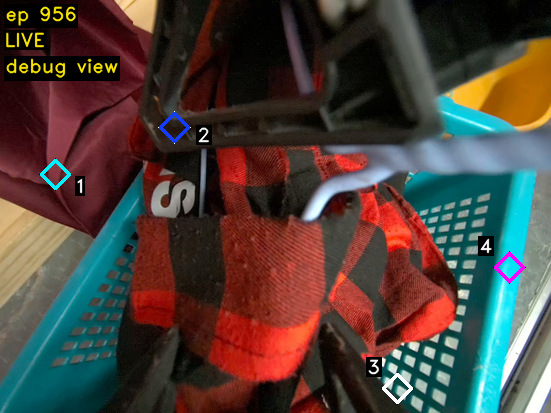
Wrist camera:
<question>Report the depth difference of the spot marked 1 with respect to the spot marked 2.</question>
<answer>~6.4 cm.</answer>
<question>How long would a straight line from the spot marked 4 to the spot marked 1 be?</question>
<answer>~29.5 cm.</answer>
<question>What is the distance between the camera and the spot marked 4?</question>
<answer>~16.3 cm.</answer>
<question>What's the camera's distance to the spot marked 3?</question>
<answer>~18.0 cm.</answer>
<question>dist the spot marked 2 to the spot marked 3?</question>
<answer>~21.9 cm.</answer>
